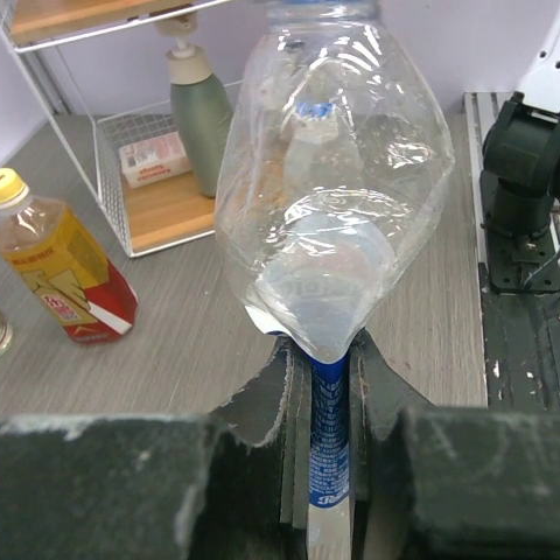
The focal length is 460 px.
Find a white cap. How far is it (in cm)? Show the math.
Location: (189, 64)
Opposite edges: (170, 71), (206, 59)
Apparent size = sqrt((206 - 170)**2 + (71 - 59)**2) = 38 px
Actual size ~ 4.1 cm
Depth = focal length * actual size / apparent size = 460 * 4.1 / 38 = 49.6 cm
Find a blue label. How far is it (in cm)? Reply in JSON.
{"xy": [329, 436], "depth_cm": 12.2}
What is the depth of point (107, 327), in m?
0.444
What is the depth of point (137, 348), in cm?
45.7
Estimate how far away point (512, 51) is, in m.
0.672
